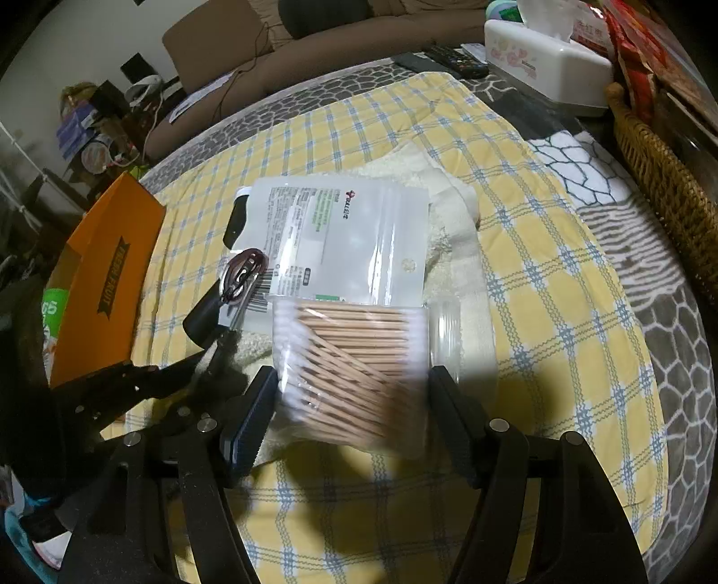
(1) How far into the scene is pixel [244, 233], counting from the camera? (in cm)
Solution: 16.2 centimeters from the camera.
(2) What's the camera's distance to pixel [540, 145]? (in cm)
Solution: Looks like 18.5 centimeters.
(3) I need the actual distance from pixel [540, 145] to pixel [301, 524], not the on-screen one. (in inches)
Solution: Somewhere around 13.6 inches.
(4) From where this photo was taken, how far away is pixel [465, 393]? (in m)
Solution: About 0.119 meters from the camera.
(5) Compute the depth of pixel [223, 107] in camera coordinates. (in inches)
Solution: Somewhere near 28.9 inches.
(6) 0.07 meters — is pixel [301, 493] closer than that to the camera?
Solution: No
